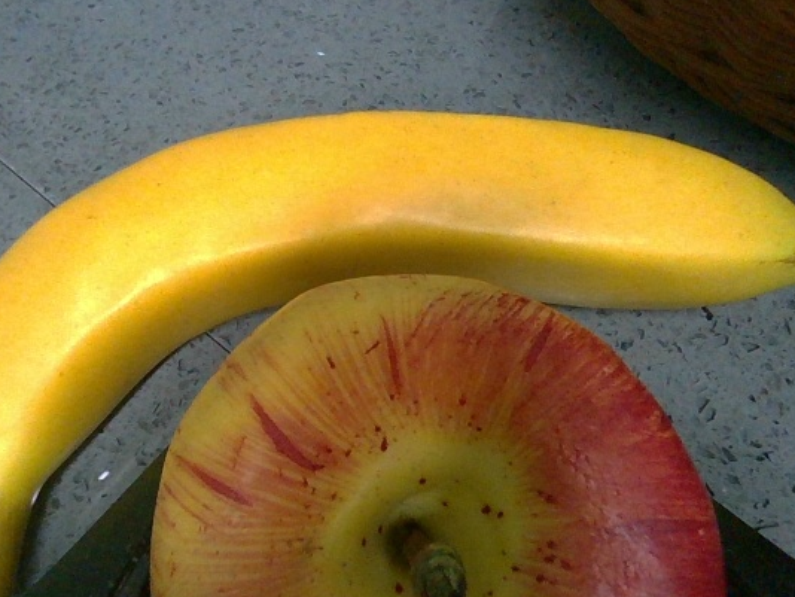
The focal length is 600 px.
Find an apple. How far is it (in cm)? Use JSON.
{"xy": [441, 463], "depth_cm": 6.4}
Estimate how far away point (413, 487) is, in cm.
6.4
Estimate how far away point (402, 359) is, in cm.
6.5
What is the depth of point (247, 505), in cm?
6.1
